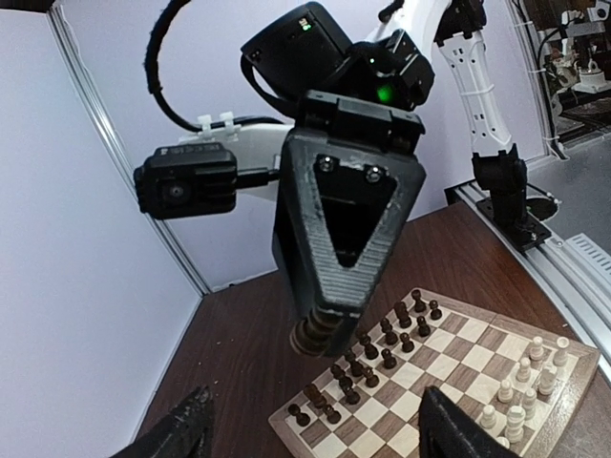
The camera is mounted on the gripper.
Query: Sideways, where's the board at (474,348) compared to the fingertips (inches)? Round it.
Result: right: 7 in
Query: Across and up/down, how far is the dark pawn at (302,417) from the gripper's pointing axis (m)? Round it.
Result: left: 0.02 m, then down: 0.24 m
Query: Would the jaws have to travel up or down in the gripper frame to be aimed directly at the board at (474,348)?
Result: down
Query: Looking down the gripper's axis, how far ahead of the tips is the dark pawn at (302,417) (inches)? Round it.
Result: 6 in
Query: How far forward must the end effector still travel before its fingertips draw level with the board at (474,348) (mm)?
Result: 183 mm
